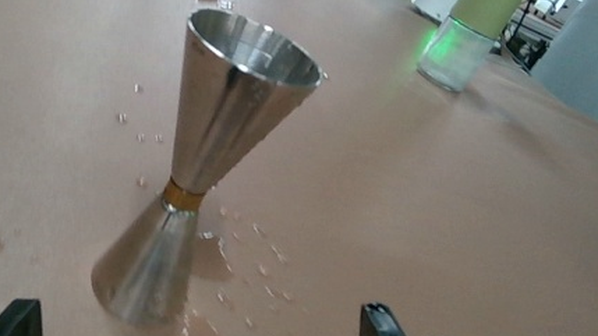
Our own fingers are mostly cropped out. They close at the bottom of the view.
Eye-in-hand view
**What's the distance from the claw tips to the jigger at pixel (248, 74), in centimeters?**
7.9 cm.

